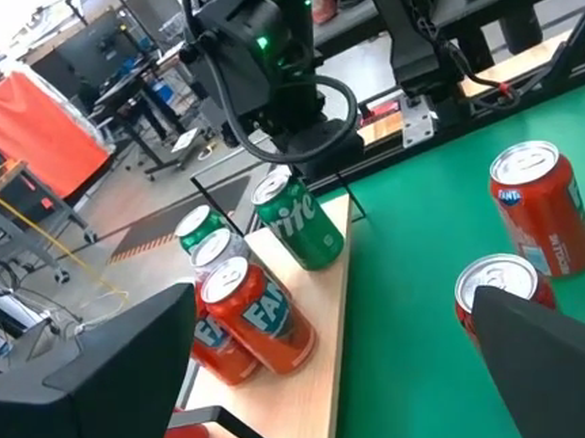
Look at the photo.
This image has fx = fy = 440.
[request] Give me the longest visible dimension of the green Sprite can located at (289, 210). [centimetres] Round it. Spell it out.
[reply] thirteen centimetres
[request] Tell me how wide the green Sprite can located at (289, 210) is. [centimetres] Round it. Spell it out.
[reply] six centimetres
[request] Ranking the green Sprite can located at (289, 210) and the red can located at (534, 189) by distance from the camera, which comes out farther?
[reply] the green Sprite can
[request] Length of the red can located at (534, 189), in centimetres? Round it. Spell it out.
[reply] thirteen centimetres
